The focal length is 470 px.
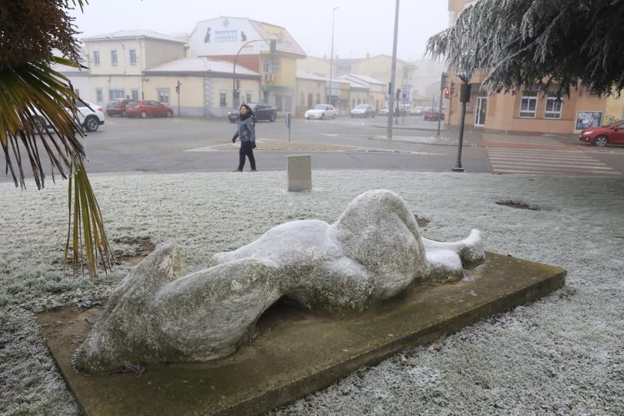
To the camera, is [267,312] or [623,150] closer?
[267,312]

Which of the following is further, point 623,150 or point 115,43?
point 115,43

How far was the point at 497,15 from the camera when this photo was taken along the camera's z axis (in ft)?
25.5

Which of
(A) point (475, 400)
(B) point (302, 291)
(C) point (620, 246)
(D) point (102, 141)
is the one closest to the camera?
(A) point (475, 400)

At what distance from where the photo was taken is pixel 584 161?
51.1 feet

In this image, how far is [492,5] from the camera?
7703mm

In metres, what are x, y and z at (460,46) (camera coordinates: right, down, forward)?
(2.92, -3.17, 9.30)

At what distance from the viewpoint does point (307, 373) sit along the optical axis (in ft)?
8.50

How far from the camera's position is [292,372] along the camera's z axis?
2.60m

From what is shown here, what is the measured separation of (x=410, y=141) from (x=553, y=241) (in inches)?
691

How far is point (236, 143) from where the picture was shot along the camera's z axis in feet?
63.0

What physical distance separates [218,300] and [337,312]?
984mm

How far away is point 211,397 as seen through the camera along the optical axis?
2.37 metres

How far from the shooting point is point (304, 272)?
3.05 meters

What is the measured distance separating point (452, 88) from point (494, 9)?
75.8 ft

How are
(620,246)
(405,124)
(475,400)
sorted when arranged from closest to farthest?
(475,400)
(620,246)
(405,124)

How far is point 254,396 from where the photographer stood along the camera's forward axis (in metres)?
2.39

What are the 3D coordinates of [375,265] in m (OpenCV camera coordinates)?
(0.43, 0.39, 3.21)

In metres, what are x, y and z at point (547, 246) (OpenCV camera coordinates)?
(2.68, 0.43, 5.39)

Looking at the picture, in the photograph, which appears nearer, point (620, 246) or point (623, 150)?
point (620, 246)

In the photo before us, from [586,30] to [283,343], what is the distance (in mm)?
7573

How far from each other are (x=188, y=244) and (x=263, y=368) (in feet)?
9.32

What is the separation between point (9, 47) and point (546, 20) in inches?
299
